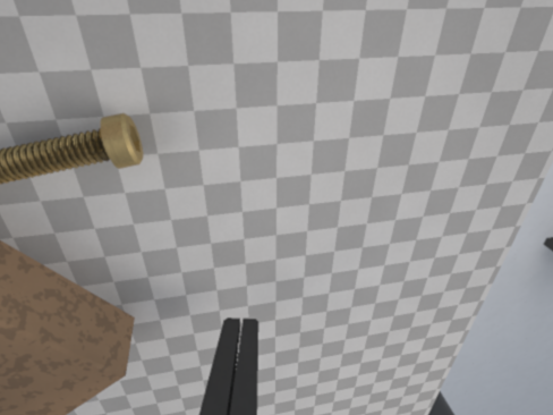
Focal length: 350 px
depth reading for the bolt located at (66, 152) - 79 millimetres
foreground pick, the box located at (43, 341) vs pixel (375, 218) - the box located at (43, 341)
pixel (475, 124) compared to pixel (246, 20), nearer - pixel (246, 20)
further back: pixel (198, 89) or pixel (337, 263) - pixel (337, 263)
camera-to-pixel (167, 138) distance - 91 millimetres
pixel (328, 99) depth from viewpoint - 94 millimetres
